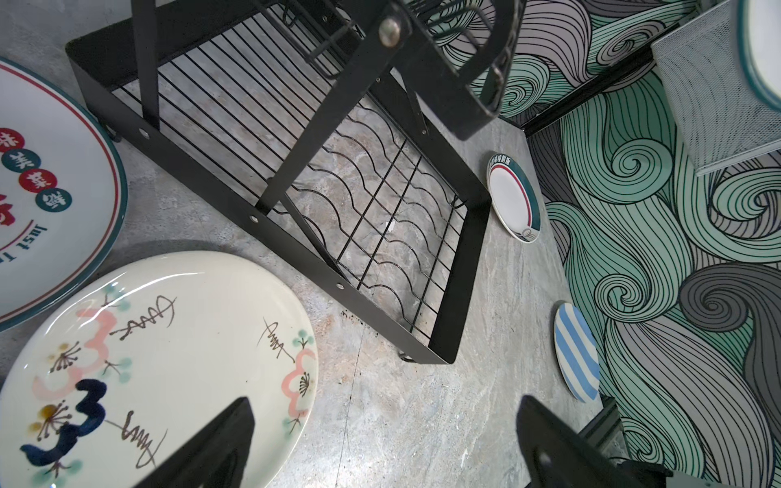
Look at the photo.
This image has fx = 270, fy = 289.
Would the cream flowered plate located at (188, 332) sit on the left once the photo is rotated through 180 degrees?
no

If I flick the cream flowered plate located at (188, 332) sideways toward whichever left-or-right border of the image is farthest, does it go left or right?
right

